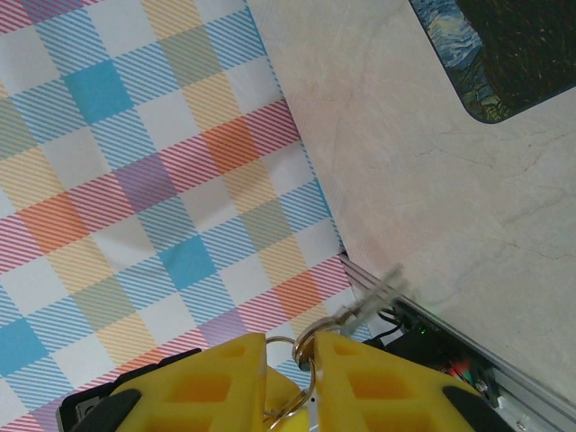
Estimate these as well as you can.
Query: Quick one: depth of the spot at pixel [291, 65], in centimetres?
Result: 54.3
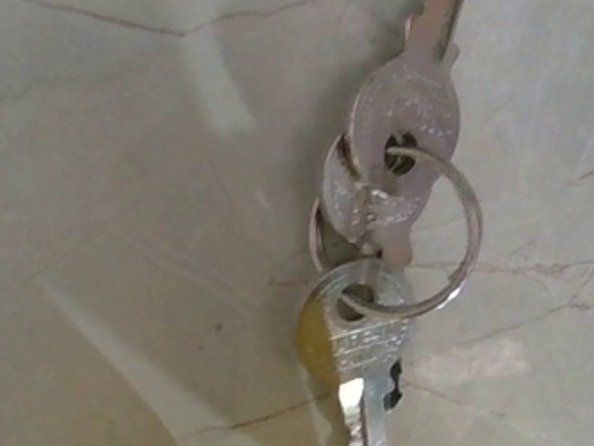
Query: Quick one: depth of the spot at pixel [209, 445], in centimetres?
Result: 9.0
